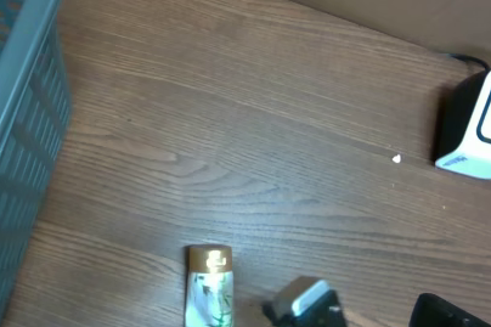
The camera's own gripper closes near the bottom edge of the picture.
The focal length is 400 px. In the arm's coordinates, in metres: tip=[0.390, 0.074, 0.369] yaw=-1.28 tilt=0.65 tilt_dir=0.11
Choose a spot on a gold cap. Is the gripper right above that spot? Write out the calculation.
Gold cap: pixel (208, 255)
Going straight down, the gripper lands at: (148, 261)
Error right in the image ≈ 0.063 m
Error up in the image ≈ 0.008 m
Image right, in the arm's axes = (cos(yaw), sin(yaw)) = (cos(-1.28), sin(-1.28)) = (0.287, -0.958)
Image up, in the arm's axes = (-sin(yaw), cos(yaw)) = (0.958, 0.287)
Move = error right × image right + error up × image up = 0.063 × (0.287, -0.958) + 0.008 × (0.958, 0.287) = (0.026, -0.058) m
New position = tip + move = (0.390, 0.074) + (0.026, -0.058) = (0.416, 0.016) m
Length of the move = √(0.026² + (-0.058)²) = 0.064 m
Lined up (within 0.02 m)? 0.064 ≥ 0.02, so no
